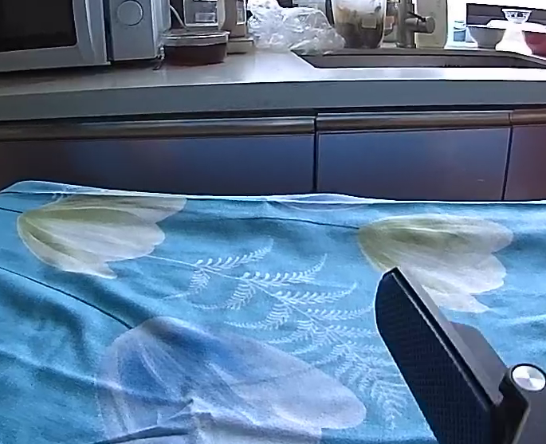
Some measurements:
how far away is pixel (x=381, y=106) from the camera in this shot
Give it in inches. 27.4
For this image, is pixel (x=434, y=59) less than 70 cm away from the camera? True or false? False
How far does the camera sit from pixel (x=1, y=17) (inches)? 29.5
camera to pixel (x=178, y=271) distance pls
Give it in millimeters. 366
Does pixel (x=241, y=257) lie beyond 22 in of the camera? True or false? False
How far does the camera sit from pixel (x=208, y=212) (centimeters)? 44.2
